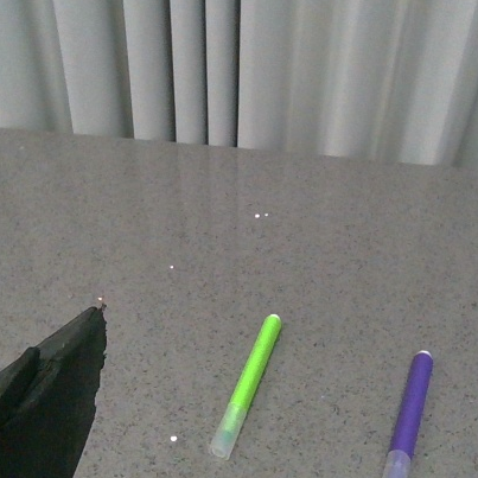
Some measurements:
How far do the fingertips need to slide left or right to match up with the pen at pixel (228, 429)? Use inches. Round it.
It's 1in left.
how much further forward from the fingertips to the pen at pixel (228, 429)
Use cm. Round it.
Estimated 13cm.
